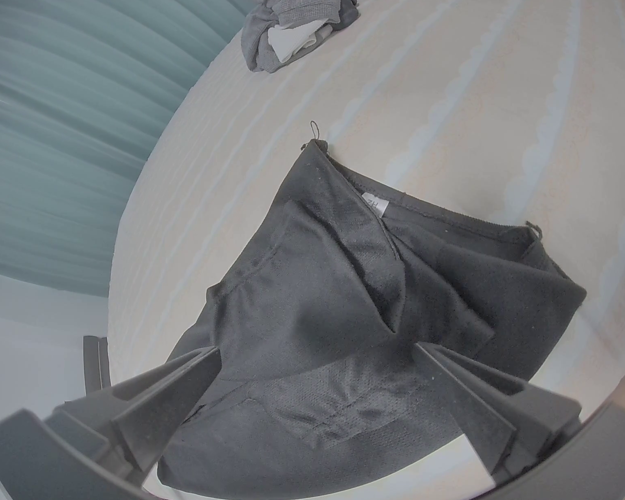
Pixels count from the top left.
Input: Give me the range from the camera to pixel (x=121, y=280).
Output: 62 centimeters
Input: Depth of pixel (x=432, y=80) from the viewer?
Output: 13 centimeters
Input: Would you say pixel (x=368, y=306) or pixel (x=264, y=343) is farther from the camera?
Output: Pixel (x=264, y=343)
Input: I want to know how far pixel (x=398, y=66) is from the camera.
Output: 16 centimeters
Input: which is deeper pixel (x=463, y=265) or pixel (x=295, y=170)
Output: Pixel (x=295, y=170)
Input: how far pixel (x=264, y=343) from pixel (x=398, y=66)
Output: 28 centimeters
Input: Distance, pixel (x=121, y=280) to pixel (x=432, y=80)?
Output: 99 centimeters
